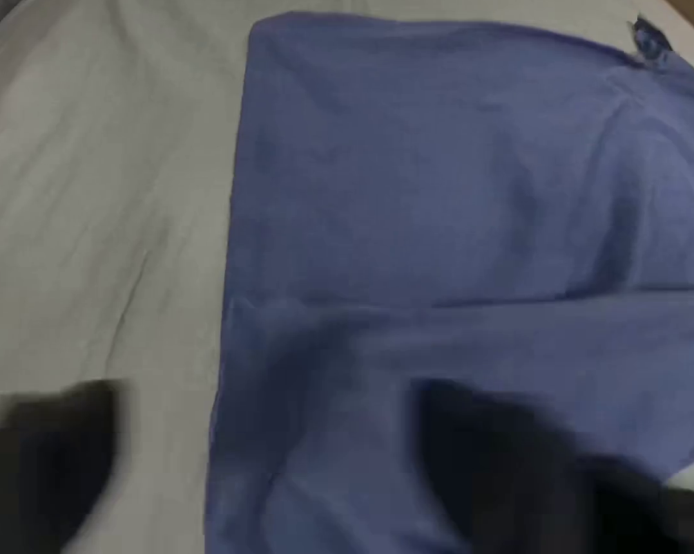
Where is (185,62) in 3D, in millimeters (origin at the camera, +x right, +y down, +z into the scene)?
(-122, -169, 234)

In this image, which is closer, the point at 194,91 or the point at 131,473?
the point at 131,473

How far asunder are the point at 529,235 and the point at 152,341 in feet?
0.686

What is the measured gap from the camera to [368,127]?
0.217 metres

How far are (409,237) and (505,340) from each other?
0.072 m

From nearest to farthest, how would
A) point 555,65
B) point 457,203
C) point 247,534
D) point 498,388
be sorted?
1. point 247,534
2. point 498,388
3. point 457,203
4. point 555,65

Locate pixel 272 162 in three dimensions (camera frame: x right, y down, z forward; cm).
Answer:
(-4.2, -6.6, 20.2)

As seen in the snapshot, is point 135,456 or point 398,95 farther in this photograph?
point 398,95

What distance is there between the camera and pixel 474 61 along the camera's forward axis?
0.257 metres

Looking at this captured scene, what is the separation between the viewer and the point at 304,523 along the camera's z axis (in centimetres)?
13.6

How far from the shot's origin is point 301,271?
17.9 cm

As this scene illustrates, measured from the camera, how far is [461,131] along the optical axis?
22.3 cm

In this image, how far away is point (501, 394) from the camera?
0.537 feet

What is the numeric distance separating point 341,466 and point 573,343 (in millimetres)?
133

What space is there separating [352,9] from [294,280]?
26.7 centimetres

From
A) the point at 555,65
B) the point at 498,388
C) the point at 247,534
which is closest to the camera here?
the point at 247,534

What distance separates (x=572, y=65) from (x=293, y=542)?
414 mm

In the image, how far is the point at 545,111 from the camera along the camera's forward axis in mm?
241

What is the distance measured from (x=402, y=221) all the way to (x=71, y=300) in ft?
0.611

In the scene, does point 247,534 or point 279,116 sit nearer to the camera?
point 247,534

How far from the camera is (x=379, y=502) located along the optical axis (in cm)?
14.2

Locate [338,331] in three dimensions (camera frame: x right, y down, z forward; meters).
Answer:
(-0.003, 0.025, 0.168)

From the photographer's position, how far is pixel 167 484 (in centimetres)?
13.8
